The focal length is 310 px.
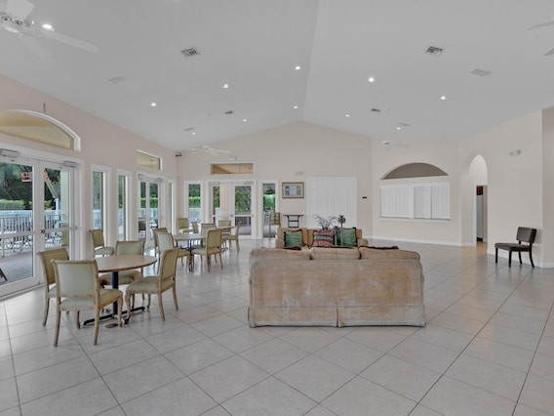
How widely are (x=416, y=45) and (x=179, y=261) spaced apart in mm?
6576

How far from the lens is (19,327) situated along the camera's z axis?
362 cm

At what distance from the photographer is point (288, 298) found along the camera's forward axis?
3.48 meters

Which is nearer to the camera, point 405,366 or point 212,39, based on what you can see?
point 405,366

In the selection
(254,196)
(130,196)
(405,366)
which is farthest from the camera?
(254,196)

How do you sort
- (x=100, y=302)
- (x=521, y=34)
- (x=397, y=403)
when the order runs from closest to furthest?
(x=397, y=403)
(x=100, y=302)
(x=521, y=34)

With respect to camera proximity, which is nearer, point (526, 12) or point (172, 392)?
point (172, 392)

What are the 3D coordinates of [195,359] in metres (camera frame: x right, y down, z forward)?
(-0.73, 1.36, 2.82)

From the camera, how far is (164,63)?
521 cm

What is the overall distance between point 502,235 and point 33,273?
9782mm

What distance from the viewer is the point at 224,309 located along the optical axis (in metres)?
4.17

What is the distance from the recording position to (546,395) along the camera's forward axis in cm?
216

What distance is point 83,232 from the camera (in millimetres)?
6248

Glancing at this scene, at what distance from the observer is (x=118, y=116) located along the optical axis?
6958mm

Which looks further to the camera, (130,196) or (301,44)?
(130,196)

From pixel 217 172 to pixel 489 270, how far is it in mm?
8824

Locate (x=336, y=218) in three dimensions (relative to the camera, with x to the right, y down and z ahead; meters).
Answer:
(2.11, 0.36, 10.93)

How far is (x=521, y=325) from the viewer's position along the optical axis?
3388mm

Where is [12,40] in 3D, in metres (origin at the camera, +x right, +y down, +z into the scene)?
(-3.21, -2.03, 3.91)

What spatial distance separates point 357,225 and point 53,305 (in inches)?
354

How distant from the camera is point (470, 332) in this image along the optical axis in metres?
3.24

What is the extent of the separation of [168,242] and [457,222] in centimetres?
823

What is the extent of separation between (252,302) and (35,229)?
13.6 feet
